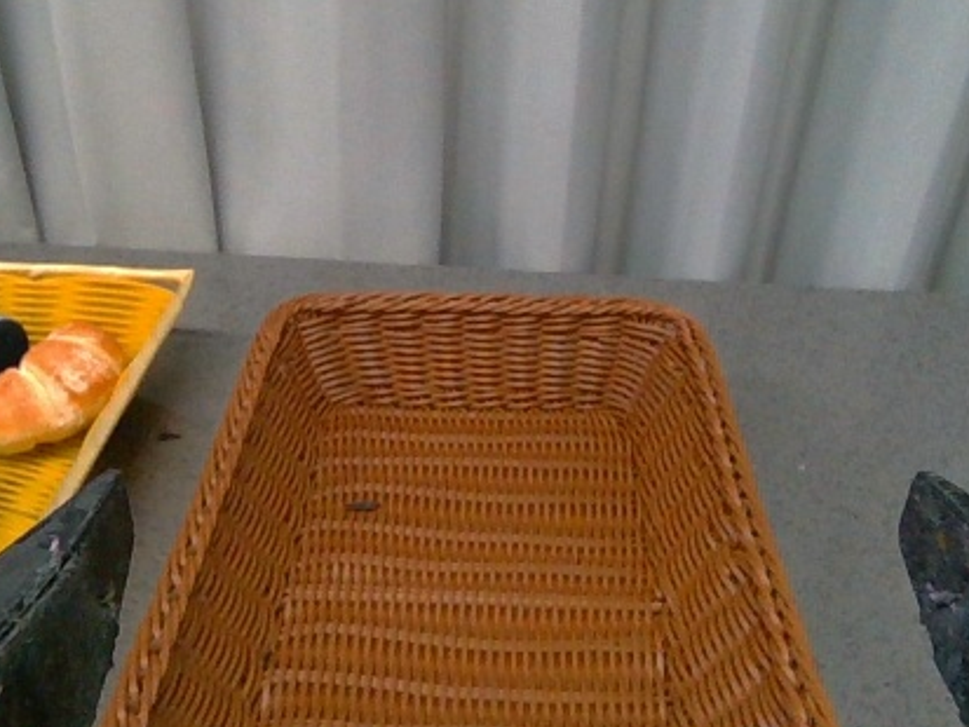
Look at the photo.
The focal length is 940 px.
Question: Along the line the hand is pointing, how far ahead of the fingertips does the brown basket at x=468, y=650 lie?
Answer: approximately 18.9 cm

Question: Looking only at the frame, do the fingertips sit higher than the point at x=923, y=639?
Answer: yes

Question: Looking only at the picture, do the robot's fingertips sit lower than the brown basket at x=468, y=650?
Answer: no

